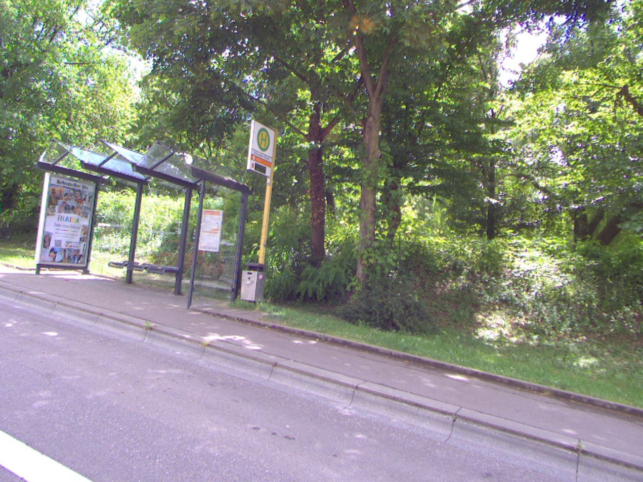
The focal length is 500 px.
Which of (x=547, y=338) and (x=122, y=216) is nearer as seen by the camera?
(x=547, y=338)

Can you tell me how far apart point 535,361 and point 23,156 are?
15216mm

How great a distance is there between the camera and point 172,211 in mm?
19626

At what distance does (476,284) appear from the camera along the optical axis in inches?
504

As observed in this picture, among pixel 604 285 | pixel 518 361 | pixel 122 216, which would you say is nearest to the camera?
pixel 518 361

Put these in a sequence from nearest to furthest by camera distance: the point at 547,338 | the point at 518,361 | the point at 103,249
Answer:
the point at 518,361 < the point at 547,338 < the point at 103,249

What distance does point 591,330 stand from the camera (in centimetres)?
1057

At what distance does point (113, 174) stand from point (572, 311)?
409 inches

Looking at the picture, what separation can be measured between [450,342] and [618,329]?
3.55 meters

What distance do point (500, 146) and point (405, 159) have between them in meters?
2.12

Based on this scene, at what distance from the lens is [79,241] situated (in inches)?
456

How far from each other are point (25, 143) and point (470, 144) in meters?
14.8

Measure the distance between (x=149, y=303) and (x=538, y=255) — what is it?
34.8 ft

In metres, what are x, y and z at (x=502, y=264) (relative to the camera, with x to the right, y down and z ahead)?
(4.73, 0.60, 13.57)

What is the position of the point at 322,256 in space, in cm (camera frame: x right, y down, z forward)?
(0, 41, 1399)

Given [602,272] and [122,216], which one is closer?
[602,272]

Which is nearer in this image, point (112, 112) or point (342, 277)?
point (342, 277)

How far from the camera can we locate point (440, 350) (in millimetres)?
7666

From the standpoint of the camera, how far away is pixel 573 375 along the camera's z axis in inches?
295

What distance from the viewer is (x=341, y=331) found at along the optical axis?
8.11 m

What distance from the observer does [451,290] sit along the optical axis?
12626mm

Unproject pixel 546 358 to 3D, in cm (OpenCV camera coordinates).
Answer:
(386, 195, 898)

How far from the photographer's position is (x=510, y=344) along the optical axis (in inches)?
394
